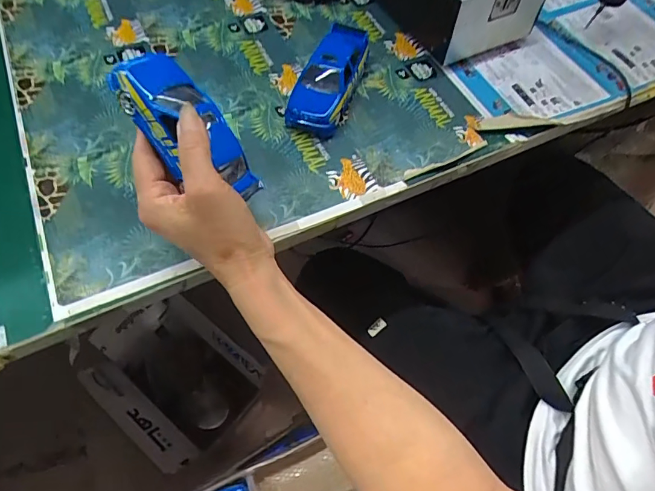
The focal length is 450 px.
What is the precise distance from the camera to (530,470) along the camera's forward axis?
0.420 meters

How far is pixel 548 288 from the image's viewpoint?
0.570 m

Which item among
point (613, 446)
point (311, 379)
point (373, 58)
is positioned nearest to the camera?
point (311, 379)

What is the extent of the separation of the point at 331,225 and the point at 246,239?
0.109 meters

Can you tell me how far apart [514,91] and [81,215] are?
442 mm

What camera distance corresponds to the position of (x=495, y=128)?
1.467 feet

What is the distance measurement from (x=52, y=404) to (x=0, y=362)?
28.08 inches

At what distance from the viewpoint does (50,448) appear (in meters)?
0.957

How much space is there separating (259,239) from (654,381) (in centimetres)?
31.4

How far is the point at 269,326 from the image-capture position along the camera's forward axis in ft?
1.016

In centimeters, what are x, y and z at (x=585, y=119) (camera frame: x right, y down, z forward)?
(26.5, -12.9, 46.7)

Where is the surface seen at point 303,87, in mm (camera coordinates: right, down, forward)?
(-23, -151, 436)

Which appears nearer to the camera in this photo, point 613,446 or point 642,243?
point 613,446

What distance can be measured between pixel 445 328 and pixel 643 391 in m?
0.232

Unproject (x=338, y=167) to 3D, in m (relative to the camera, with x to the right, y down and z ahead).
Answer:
(0.011, -0.072, 0.422)

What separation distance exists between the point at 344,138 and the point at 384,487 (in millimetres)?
298

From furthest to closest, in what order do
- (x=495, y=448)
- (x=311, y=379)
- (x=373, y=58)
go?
(x=373, y=58) > (x=495, y=448) > (x=311, y=379)

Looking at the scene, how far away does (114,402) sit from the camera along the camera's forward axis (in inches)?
31.57

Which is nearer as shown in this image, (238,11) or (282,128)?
(282,128)

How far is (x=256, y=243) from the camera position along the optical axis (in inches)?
12.63

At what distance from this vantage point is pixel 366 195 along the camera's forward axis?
40.7 centimetres

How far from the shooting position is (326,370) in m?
0.317

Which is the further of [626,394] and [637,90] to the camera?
[637,90]
